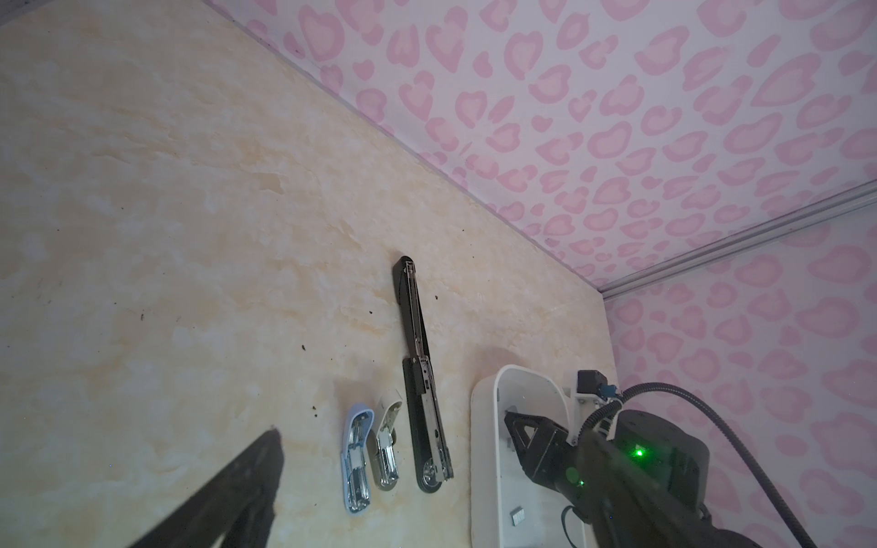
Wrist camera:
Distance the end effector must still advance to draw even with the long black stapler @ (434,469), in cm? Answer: 17.2
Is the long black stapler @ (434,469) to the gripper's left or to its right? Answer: right
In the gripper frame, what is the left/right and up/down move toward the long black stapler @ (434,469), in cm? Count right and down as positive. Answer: [1.2, 27.9]
